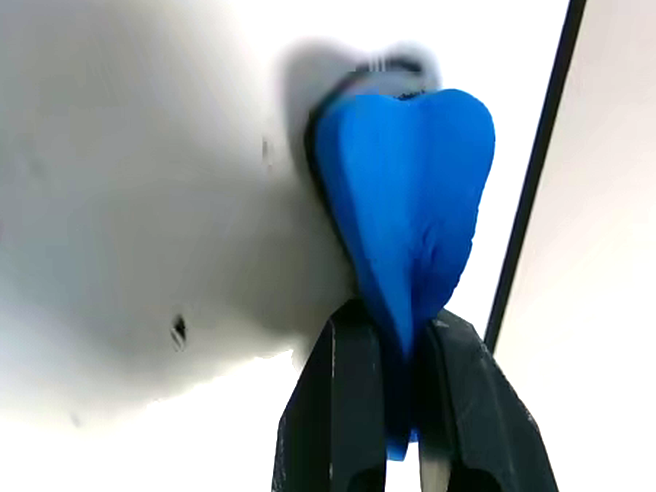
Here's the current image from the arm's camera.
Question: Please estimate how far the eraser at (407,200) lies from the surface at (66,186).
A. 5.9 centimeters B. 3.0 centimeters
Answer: A

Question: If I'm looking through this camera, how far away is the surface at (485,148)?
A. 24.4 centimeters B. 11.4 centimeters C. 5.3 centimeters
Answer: B

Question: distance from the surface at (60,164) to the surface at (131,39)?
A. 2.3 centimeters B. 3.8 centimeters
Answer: A

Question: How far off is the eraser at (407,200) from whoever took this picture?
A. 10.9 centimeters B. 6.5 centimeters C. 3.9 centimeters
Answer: A

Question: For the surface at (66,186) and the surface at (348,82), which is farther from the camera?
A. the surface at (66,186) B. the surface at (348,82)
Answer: B

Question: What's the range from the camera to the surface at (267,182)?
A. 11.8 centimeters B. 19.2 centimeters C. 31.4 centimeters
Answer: A

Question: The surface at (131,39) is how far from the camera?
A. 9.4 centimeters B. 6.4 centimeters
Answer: A

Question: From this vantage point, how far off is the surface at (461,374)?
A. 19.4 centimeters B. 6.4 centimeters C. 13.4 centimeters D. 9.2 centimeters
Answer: D

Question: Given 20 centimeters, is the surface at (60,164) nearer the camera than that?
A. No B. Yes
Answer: B

